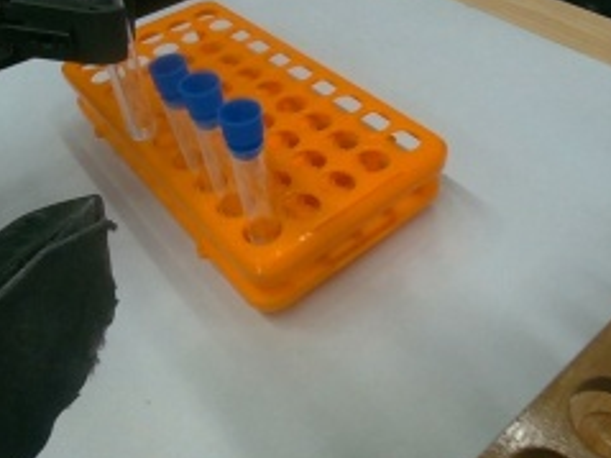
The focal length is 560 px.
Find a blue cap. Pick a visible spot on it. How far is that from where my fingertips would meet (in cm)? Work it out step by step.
Where the fingertips would meet: pixel (367, 218), depth ~ 11.2 cm
Blue cap: pixel (239, 113), depth ~ 20.8 cm
Forward = object depth - fingertip depth = 20.8 - 11.2 = 9.6 cm
Right of the fingertips ~ -4.0 cm
Down from the fingertips ~ -3.3 cm
Distance = sqrt(forward**2 + right**2 + down**2) = sqrt(9.6**2 + (-4.0)**2 + (-3.3)**2) = 10.9 cm
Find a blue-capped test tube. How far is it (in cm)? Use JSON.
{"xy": [198, 88], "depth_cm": 21.6}
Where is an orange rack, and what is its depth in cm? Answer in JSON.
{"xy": [354, 157], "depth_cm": 28.1}
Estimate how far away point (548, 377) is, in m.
0.242
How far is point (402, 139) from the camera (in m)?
0.351
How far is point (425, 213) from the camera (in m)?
0.314
